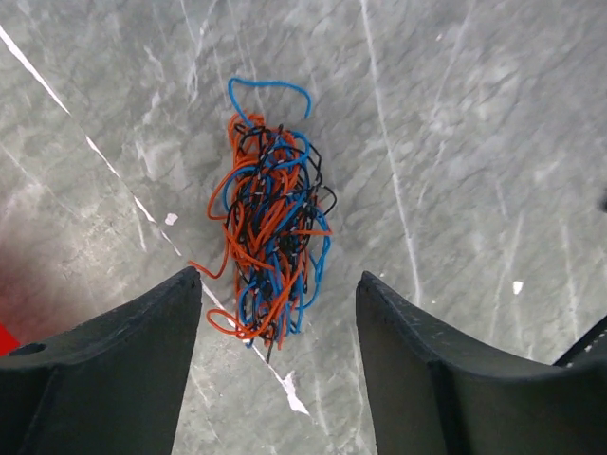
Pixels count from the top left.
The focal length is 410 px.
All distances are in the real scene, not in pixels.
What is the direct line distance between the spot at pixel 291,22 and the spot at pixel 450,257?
Approximately 18.2cm.
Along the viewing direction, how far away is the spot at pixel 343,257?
Approximately 26.0cm.
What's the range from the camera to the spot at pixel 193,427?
Approximately 24.5cm.
